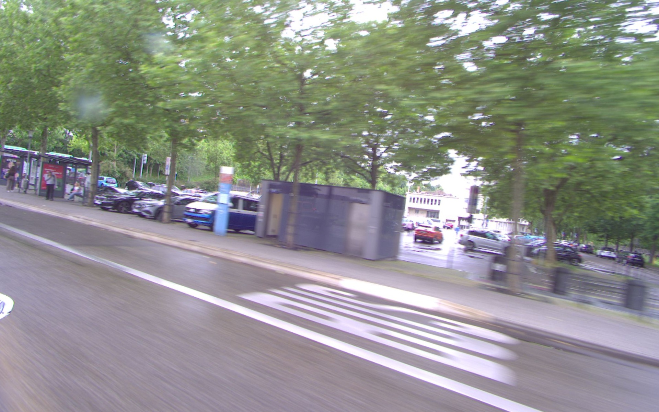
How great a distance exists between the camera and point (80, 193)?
2294 centimetres

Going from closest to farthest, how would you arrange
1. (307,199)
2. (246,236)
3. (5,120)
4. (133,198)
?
1. (307,199)
2. (246,236)
3. (133,198)
4. (5,120)

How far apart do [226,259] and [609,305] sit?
11984mm

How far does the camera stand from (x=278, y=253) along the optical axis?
1076cm

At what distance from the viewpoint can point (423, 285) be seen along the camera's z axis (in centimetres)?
826

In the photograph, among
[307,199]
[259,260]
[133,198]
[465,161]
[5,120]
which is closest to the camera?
[259,260]

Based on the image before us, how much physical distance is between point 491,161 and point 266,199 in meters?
15.1

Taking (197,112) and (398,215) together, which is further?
(398,215)

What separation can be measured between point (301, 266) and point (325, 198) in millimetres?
5813

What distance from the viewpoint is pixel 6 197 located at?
756 inches

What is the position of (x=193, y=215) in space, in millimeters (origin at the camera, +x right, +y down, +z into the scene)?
(-6330, -9, 15566)

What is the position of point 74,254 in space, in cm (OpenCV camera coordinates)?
(-557, 82, 736)

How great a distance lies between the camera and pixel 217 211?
14270 mm

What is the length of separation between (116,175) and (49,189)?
24733 mm

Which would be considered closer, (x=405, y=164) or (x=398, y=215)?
(x=405, y=164)

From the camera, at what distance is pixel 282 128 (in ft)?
31.4

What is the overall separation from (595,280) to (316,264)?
17216 millimetres

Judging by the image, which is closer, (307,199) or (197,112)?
(197,112)

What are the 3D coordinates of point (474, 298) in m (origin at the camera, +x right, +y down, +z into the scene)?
(3.20, 1.79, 7.54)

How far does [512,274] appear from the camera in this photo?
9.31m

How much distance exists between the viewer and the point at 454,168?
1080 cm

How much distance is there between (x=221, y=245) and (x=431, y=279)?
650 centimetres

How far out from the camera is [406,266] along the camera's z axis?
13.2 meters
